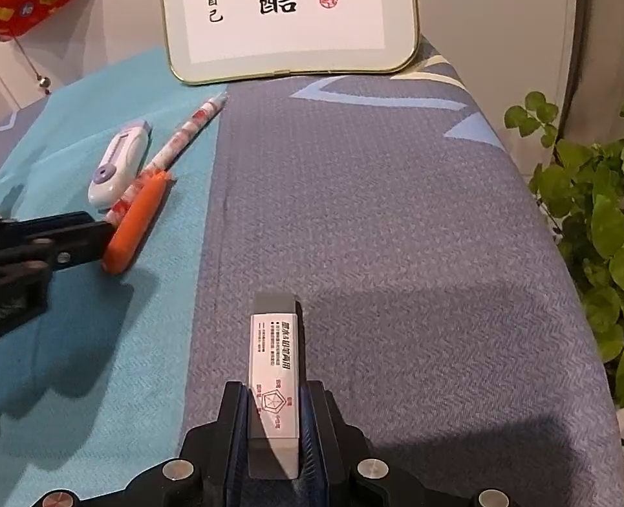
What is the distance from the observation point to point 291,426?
11.2 centimetres

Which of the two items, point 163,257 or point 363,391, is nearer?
point 363,391

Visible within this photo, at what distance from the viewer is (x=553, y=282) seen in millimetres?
134

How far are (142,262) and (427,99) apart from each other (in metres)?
0.183

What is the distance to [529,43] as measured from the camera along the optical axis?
558 mm

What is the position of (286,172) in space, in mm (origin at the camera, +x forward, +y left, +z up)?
(199, 13, 41)

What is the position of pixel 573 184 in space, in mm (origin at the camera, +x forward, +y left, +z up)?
(396, -312, 88)

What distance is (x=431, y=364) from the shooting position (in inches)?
4.92

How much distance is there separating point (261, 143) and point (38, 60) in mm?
647

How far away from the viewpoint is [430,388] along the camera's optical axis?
4.71 inches

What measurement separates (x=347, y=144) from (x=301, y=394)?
135mm

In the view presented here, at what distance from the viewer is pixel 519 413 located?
0.108 meters

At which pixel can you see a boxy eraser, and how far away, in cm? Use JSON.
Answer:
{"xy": [275, 366], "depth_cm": 12.4}

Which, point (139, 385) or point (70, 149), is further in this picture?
point (70, 149)

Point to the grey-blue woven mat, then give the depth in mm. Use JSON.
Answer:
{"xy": [406, 237], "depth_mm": 161}

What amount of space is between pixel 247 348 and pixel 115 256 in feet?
0.271

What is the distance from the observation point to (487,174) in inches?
6.87

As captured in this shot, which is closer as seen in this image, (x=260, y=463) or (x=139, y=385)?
(x=260, y=463)

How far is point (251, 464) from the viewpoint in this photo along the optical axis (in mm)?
107
